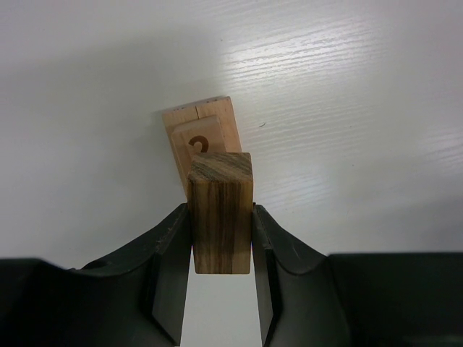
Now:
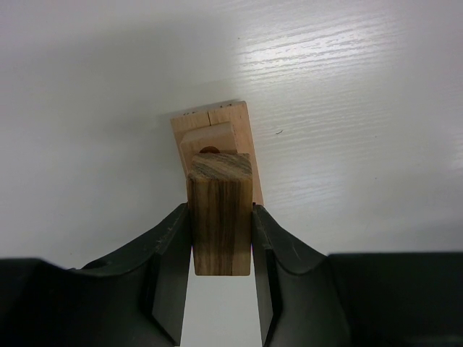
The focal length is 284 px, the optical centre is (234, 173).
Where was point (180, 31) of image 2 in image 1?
[167, 35]
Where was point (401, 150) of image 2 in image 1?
[375, 138]
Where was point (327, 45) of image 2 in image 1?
[301, 44]
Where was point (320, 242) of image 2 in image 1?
[306, 228]
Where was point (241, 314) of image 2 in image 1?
[235, 301]
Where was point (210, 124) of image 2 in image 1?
[198, 118]
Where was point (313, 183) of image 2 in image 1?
[296, 172]
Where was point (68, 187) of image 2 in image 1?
[66, 184]
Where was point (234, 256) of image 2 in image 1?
moved
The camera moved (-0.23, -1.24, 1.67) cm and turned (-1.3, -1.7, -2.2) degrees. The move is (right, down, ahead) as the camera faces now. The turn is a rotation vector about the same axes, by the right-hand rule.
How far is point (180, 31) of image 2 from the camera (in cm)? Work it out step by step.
Match in image 1: (167, 35)
Lens distortion: small
With the camera's turn undone = (167, 35) rotated by (1.3, 1.7, 2.2) degrees = (181, 26)
Parallax in y = 26 - 31 = -5 px, too small to triangulate
Depth ≈ 18.5 cm
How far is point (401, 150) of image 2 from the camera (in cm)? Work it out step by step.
Match in image 1: (375, 138)
Lens distortion: small
With the camera's turn undone = (375, 138) rotated by (1.3, 1.7, 2.2) degrees = (387, 137)
Parallax in x = 387 - 401 = -14 px
Pixels from centre = 387 - 234 = 153 px
Depth = (focal length · move right - pixels from centre · move ahead) / parallax = (284 · (-0.23) - 153 · 1.67) / (-14) = (-65.32 - 255.51) / (-14) = -320.83 / (-14) = 22.9 cm
